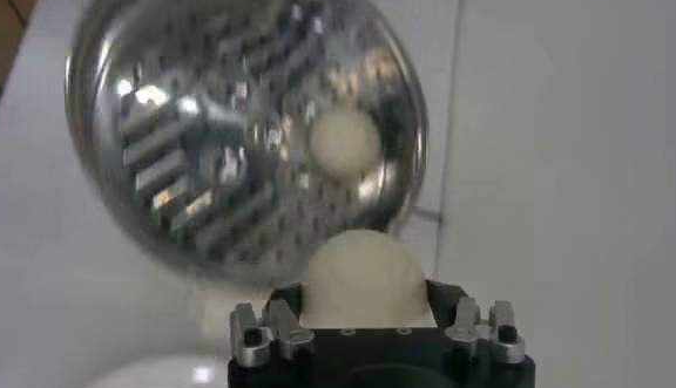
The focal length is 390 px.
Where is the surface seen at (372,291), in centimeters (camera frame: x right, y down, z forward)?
(1.9, 5.3, 20.9)

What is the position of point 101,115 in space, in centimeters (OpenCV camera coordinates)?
(-19.2, -6.4, 32.0)

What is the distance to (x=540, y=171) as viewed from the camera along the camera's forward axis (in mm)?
514

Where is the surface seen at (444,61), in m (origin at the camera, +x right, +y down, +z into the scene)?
(0.192, -0.238, 0.696)

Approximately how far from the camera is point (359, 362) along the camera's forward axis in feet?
0.472

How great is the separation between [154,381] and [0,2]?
119.9cm

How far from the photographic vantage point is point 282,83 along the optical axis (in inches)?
15.93

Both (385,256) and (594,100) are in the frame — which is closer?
(385,256)

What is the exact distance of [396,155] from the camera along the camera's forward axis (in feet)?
1.280

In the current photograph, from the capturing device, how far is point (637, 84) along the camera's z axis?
0.429 m

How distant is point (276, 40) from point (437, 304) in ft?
1.049

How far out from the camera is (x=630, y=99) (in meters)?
0.432

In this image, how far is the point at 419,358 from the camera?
0.477 ft

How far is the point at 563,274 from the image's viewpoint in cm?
44.1

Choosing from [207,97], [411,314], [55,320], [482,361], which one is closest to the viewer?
[482,361]

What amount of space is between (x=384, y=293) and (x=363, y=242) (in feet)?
0.109

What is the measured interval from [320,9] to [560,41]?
1.178 feet

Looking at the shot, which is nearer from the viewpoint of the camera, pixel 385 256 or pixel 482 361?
pixel 482 361

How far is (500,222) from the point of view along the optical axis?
54.2 cm

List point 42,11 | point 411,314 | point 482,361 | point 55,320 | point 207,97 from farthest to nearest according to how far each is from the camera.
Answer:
point 42,11, point 55,320, point 207,97, point 411,314, point 482,361

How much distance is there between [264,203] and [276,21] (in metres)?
0.190

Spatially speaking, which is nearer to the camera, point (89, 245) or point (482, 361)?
point (482, 361)

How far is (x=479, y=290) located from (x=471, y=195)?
15.3 cm
